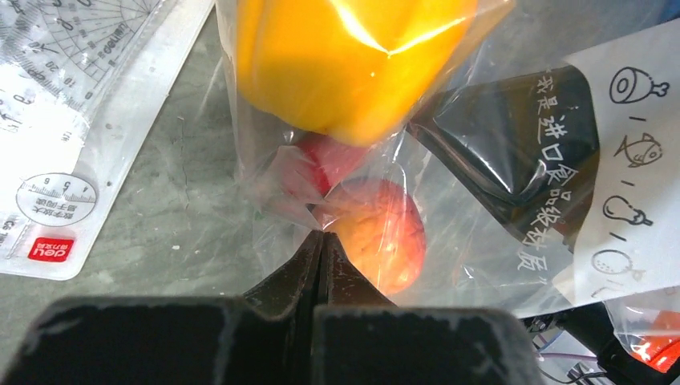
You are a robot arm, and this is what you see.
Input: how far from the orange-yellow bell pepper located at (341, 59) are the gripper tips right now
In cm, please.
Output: Approx. 7.1 cm
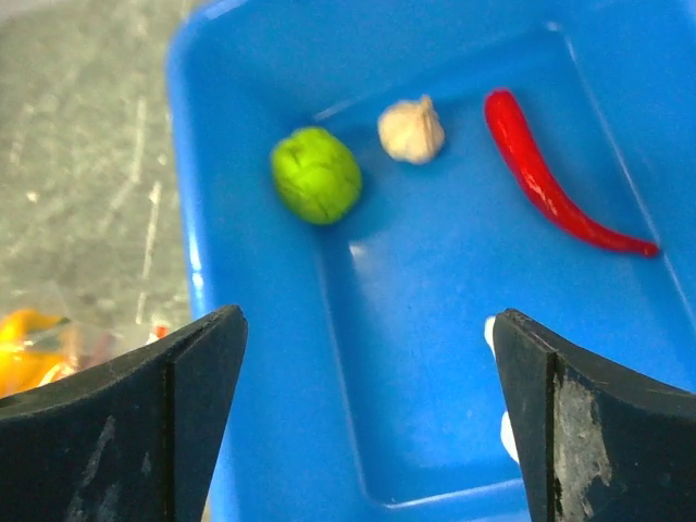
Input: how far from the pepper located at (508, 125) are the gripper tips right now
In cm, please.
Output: Approx. 23.4 cm
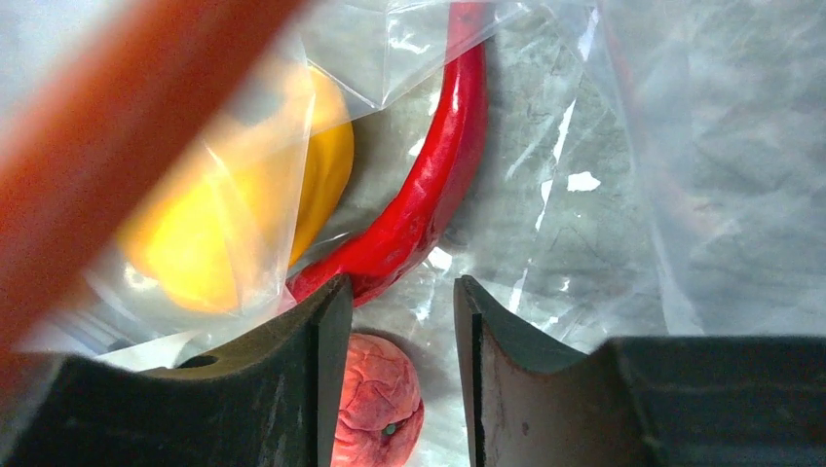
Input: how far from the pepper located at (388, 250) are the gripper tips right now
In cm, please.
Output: Approx. 1.8 cm
